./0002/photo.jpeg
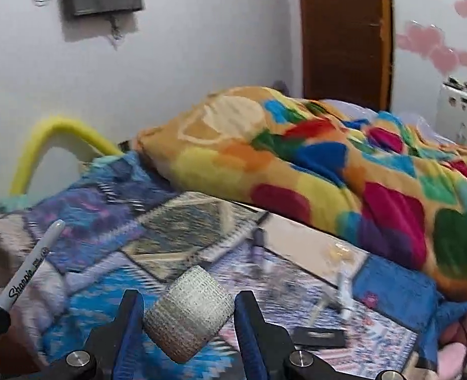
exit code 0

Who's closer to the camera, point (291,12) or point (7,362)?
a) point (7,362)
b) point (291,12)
a
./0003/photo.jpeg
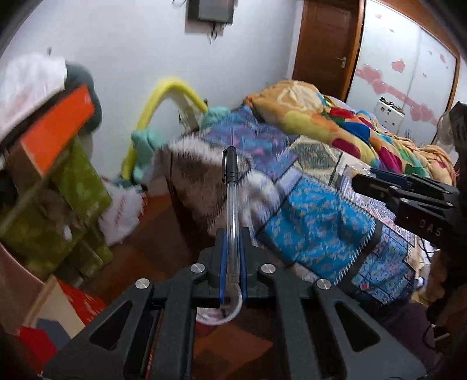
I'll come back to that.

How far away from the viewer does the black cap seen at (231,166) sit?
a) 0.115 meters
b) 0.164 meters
b
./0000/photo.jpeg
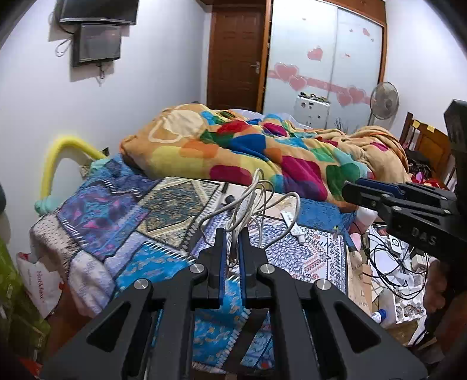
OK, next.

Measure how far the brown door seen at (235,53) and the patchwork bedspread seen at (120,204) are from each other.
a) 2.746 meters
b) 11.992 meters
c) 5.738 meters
a
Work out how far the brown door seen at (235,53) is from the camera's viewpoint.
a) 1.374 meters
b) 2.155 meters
b
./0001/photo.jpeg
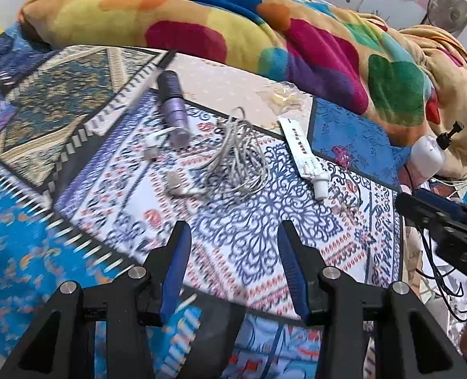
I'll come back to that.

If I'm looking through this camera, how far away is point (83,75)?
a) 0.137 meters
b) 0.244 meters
b
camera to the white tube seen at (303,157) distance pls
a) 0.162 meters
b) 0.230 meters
b
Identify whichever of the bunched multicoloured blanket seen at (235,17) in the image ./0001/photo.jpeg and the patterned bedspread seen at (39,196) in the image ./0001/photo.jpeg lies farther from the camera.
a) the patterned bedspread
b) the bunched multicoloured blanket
b
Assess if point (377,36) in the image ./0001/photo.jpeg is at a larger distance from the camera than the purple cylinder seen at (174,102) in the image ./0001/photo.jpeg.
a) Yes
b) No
a
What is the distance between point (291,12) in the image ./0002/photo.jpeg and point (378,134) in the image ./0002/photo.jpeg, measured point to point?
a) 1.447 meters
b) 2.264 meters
b
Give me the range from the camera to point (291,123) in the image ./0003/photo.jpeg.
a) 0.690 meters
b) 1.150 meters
a
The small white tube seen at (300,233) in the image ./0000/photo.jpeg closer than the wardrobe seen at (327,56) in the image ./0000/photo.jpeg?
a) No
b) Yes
b
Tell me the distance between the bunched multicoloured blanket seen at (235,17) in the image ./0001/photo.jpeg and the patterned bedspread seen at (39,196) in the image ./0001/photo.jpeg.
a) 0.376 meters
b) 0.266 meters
a
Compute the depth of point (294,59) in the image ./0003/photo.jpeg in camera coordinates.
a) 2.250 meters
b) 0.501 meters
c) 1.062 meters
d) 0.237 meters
a
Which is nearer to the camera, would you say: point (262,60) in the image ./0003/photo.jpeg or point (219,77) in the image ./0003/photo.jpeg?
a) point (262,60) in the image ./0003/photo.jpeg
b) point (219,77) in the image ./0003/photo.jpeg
b
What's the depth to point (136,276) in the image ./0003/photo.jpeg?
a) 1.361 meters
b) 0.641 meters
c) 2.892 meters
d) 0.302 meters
b
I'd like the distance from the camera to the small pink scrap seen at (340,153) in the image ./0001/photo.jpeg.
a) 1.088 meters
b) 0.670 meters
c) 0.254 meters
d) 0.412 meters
c
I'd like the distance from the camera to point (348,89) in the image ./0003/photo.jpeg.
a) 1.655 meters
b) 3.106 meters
a
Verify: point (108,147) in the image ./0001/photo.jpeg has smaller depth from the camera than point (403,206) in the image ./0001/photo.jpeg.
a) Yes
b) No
b
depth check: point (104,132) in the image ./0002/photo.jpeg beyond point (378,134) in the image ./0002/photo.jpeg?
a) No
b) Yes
b
